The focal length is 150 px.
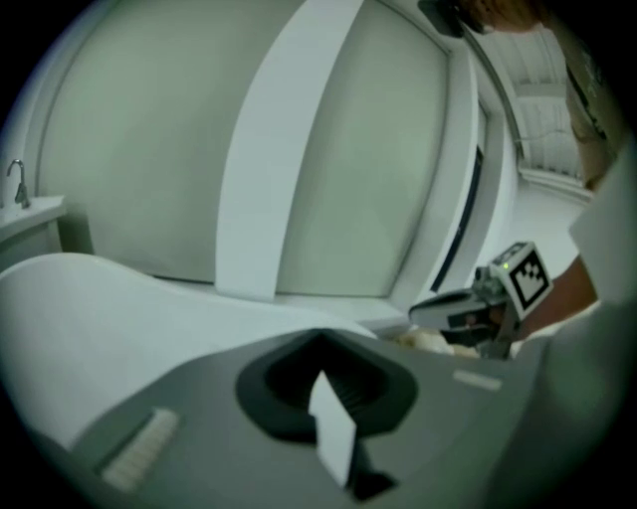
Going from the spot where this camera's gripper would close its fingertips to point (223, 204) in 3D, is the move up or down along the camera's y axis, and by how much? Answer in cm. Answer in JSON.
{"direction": "up", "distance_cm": 19.0}

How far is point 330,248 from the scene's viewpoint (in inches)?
27.43

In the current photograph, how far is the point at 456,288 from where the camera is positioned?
3.627 ft

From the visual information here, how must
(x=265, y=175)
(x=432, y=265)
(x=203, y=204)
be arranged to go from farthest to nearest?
(x=432, y=265), (x=203, y=204), (x=265, y=175)

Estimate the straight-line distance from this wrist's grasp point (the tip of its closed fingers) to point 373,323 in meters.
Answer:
0.748

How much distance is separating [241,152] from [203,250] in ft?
1.354

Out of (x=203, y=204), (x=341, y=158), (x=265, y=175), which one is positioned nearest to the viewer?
(x=265, y=175)

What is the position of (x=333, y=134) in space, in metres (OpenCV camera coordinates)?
(0.061, -0.473, 0.505)

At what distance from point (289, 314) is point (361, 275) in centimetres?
48.2

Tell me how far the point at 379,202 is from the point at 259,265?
0.602 meters

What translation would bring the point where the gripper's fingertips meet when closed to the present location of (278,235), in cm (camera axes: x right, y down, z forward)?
(-13.3, -11.0, 34.3)

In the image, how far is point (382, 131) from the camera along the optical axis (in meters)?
0.541

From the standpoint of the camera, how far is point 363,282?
0.847 m

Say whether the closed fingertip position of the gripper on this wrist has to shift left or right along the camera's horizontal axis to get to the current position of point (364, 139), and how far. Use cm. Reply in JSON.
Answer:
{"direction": "right", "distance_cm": 19.0}

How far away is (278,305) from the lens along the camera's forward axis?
499mm

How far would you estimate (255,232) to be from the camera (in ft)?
1.400

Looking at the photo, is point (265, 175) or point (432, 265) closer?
point (265, 175)

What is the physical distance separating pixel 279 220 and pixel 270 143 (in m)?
0.219

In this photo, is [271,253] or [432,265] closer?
[271,253]

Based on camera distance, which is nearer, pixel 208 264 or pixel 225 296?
pixel 225 296

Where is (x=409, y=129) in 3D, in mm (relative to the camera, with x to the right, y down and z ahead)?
(460, -628, 563)

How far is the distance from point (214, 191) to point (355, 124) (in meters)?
0.619

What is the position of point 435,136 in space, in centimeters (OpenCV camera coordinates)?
(68.1, -68.3, 60.9)

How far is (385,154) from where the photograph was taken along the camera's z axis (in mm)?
589

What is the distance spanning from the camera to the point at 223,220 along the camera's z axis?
38.3 cm

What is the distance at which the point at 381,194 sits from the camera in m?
0.662

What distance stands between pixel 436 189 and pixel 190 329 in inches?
51.20
